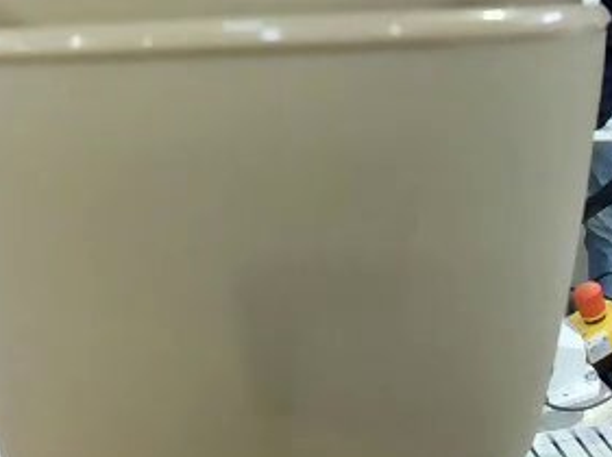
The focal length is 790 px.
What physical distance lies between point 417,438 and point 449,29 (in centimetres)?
4.1

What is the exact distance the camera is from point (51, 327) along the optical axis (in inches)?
2.85

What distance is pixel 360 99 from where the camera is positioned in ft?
0.210

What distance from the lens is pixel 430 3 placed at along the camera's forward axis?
6.6 centimetres

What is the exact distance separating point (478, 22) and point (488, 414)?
0.043 meters

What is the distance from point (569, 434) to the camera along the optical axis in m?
0.838

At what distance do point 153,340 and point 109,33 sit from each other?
0.028 meters

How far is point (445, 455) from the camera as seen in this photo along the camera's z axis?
83mm

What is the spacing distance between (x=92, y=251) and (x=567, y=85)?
47mm

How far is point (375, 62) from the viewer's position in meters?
0.063

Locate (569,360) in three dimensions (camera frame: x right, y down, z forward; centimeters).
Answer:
(31.0, 15.1, 88.3)

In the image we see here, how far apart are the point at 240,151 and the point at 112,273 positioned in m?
0.016

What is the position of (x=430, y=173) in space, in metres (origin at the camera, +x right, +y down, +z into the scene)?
(0.011, -0.005, 0.068)

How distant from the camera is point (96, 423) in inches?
2.97

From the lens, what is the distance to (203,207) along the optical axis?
6.6 centimetres

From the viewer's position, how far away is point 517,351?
3.27 inches

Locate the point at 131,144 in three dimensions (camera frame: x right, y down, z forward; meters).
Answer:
(-0.014, -0.007, 0.064)
